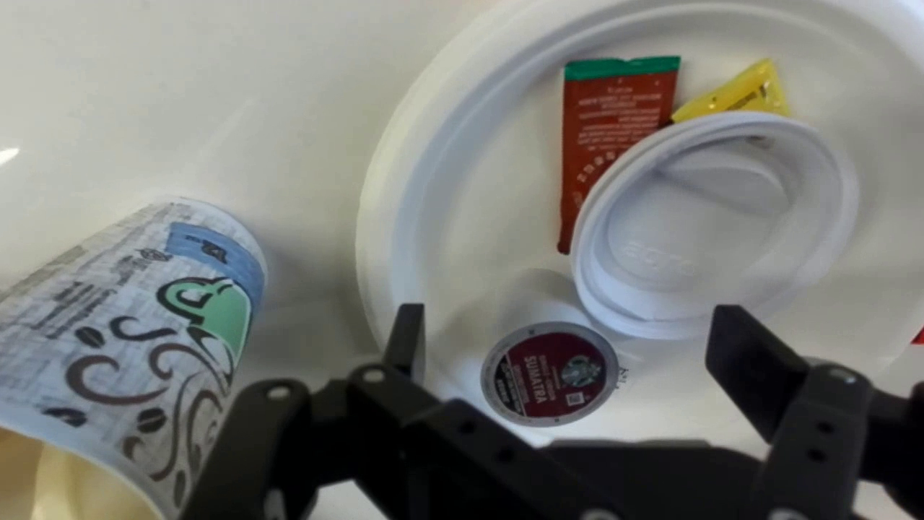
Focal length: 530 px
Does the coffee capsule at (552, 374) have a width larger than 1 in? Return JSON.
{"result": true}
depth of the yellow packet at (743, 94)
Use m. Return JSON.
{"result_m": 0.171}
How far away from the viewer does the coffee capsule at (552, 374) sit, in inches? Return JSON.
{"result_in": 7.5}
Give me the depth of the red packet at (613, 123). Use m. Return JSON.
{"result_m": 0.176}
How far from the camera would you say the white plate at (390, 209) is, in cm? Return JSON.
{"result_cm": 18.4}
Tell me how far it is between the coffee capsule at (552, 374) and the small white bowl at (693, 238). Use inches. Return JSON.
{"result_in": 2.8}
